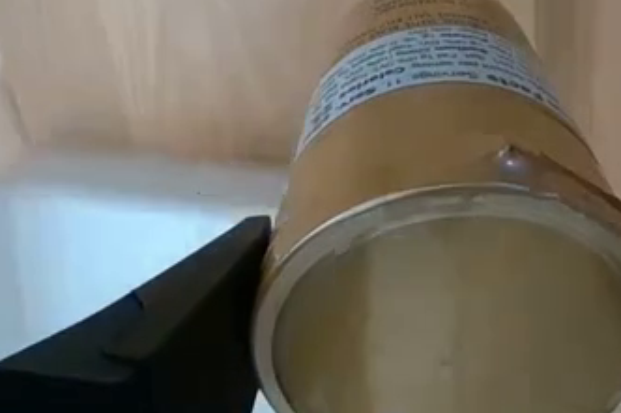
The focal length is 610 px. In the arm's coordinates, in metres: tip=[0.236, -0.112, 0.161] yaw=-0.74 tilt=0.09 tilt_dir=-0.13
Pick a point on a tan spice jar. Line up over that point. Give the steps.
Tan spice jar: at (457, 255)
Where the gripper would land: (440, 253)
Offset right in the picture ~ -0.002 m
Offset up in the picture ~ 0.013 m
Picture right, in the arm's axes = (cos(yaw), sin(yaw)) = (cos(-0.74), sin(-0.74)) = (0.738, -0.674)
Picture up, in the arm's axes = (-sin(yaw), cos(yaw)) = (0.674, 0.738)
Move = offset right * picture right + offset up * picture up = -0.002 * (0.738, -0.674) + 0.013 * (0.674, 0.738) = (0.007, 0.011) m
Target = tip + move = (0.236, -0.112) + (0.007, 0.011) = (0.243, -0.101) m
Distance to move = sqrt(0.007**2 + 0.011**2) = 0.013 m
Already lined up (within 0.02 m)? 0.013 < 0.02, so yes
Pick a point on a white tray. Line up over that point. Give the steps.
White tray: at (62, 245)
Where the gripper would land: (440, 253)
Offset right in the picture ~ -0.154 m
Offset up in the picture ~ -0.079 m
Picture right, in the arm's axes = (cos(yaw), sin(yaw)) = (cos(-0.74), sin(-0.74)) = (0.738, -0.674)
Picture up, in the arm's axes = (-sin(yaw), cos(yaw)) = (0.674, 0.738)
Move = offset right * picture right + offset up * picture up = -0.154 * (0.738, -0.674) + (-0.079) * (0.674, 0.738) = (-0.167, 0.045) m
Target = tip + move = (0.236, -0.112) + (-0.167, 0.045) = (0.069, -0.067) m
Distance to move = sqrt((-0.167)**2 + 0.045**2) = 0.173 m
Already lined up (within 0.02 m)? 0.173 >= 0.02, so no
